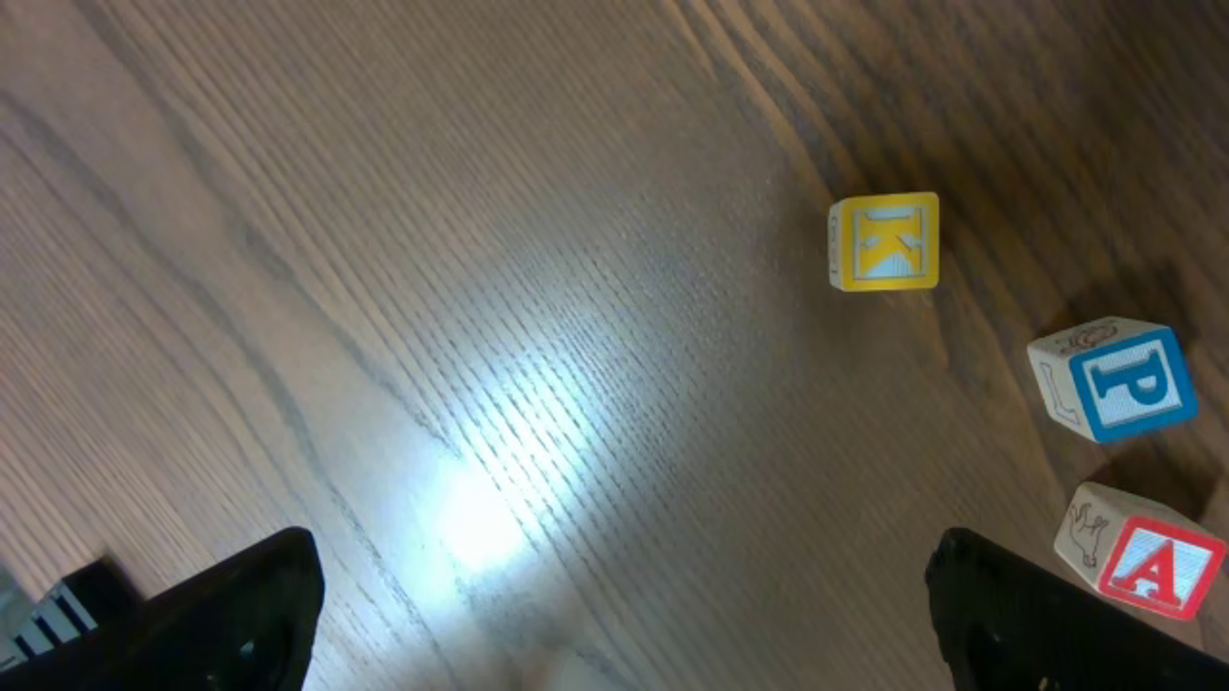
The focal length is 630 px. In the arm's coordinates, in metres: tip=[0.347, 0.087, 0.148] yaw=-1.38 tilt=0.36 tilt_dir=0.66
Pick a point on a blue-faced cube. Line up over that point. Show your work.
Blue-faced cube: at (1107, 363)
Spot straight below the gripper: (684, 379)
Offset right in the image ~ 0.133 m
Offset up in the image ~ 0.017 m
Image right, in the arm's axes = (cos(yaw), sin(yaw)) = (cos(-1.38), sin(-1.38)) = (0.190, -0.982)
Image up, in the arm's axes = (-sin(yaw), cos(yaw)) = (0.982, 0.190)
Move = offset right * image right + offset up * image up = 0.133 * (0.190, -0.982) + 0.017 * (0.982, 0.190) = (0.042, -0.127) m
New position = tip + move = (0.347, 0.087) + (0.042, -0.127) = (0.389, -0.040) m
Length of the move = sqrt(0.042**2 + (-0.127)**2) = 0.134 m
Lined up to begin with (within 0.02 m)? 0.134 >= 0.02, so no
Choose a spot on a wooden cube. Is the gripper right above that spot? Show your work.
Wooden cube: at (1137, 549)
Spot straight below the gripper: (684, 379)
Offset right in the image ~ 0.149 m
Offset up in the image ~ -0.042 m
Image right, in the arm's axes = (cos(yaw), sin(yaw)) = (cos(-1.38), sin(-1.38)) = (0.190, -0.982)
Image up, in the arm's axes = (-sin(yaw), cos(yaw)) = (0.982, 0.190)
Move = offset right * image right + offset up * image up = 0.149 * (0.190, -0.982) + (-0.042) * (0.982, 0.190) = (-0.013, -0.154) m
New position = tip + move = (0.347, 0.087) + (-0.013, -0.154) = (0.334, -0.067) m
Length of the move = sqrt((-0.013)**2 + (-0.154)**2) = 0.155 m
Lined up (within 0.02 m)? 0.155 >= 0.02, so no
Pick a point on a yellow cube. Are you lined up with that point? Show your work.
Yellow cube: at (880, 227)
Spot straight below the gripper: (684, 379)
Offset right in the image ~ 0.063 m
Offset up in the image ~ 0.059 m
Image right, in the arm's axes = (cos(yaw), sin(yaw)) = (cos(-1.38), sin(-1.38)) = (0.190, -0.982)
Image up, in the arm's axes = (-sin(yaw), cos(yaw)) = (0.982, 0.190)
Move = offset right * image right + offset up * image up = 0.063 * (0.190, -0.982) + 0.059 * (0.982, 0.190) = (0.070, -0.051) m
New position = tip + move = (0.347, 0.087) + (0.070, -0.051) = (0.417, 0.036) m
Length of the move = sqrt(0.070**2 + (-0.051)**2) = 0.087 m
Lined up (within 0.02 m)? 0.087 >= 0.02, so no
